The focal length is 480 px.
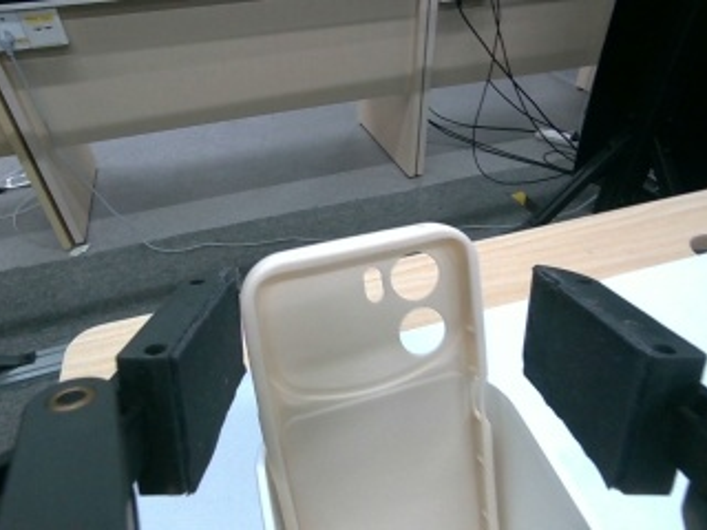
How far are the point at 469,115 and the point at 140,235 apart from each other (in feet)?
4.593

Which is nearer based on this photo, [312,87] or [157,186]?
[312,87]

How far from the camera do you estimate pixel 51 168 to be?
54.16 inches

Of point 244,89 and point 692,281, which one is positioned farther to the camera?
point 244,89

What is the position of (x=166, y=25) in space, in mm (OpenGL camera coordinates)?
(-494, 633, -1248)

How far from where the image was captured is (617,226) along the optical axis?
0.461 meters

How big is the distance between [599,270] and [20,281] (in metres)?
1.540

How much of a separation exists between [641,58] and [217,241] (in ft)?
4.194

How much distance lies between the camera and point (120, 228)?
5.246 ft

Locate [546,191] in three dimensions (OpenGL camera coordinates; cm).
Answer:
(69.5, 26.7, -173.8)

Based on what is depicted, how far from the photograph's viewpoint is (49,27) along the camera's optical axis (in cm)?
113.3

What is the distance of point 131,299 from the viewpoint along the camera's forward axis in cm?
132.8

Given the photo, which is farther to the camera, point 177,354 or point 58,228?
point 58,228

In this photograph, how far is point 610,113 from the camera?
1287 millimetres

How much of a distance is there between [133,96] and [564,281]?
147.3cm

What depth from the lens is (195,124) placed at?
1.444 meters

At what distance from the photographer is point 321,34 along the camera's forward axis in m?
1.405
